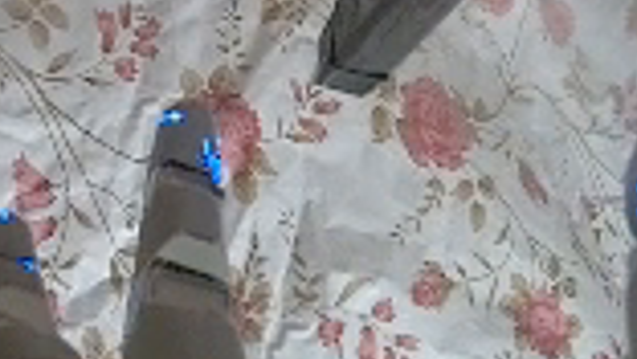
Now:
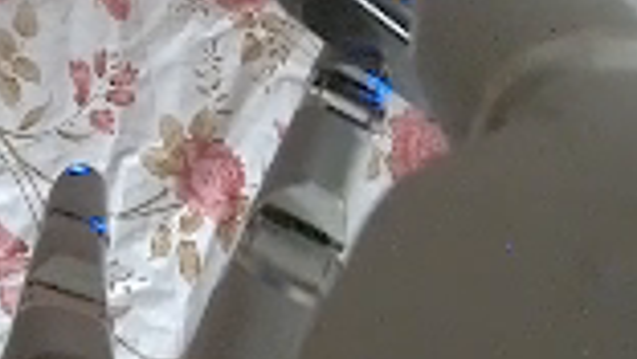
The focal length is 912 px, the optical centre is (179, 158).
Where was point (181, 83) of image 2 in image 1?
[202, 39]
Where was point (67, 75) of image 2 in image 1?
[94, 24]
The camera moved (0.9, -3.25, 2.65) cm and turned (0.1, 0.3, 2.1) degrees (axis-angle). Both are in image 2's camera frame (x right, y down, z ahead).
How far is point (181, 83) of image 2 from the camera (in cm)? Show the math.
Same point in image 1: (202, 39)
Lens distortion: small, but non-square pixels can throw off triangulation
Depth: about 66.2 cm
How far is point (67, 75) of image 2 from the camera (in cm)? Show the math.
Same point in image 1: (94, 24)
Lens distortion: small, but non-square pixels can throw off triangulation
Depth: about 62.5 cm
